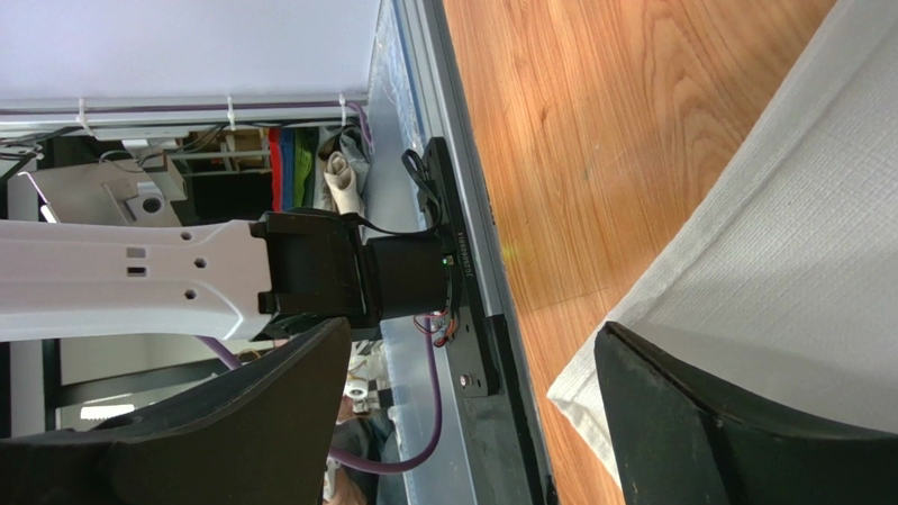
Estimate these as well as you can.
Work out how far the white cloth at x=796, y=292 is from the camera's viewpoint. Measure in cm. Number only.
12

Work out how far left or right the white cloth at x=796, y=292 is from the claw. Measure in cm.
right: 8

